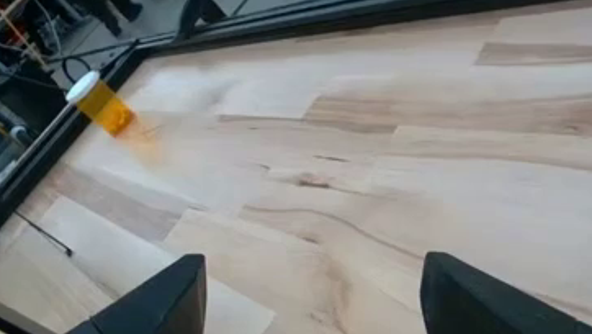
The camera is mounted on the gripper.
1. How far are point (471, 84) and point (146, 53) from each other (inches)?
21.8
2. Checking: how far is point (162, 89) from point (58, 269) (inches)?
9.8
3. depth of point (216, 49)
Report lengths in inches.
23.5
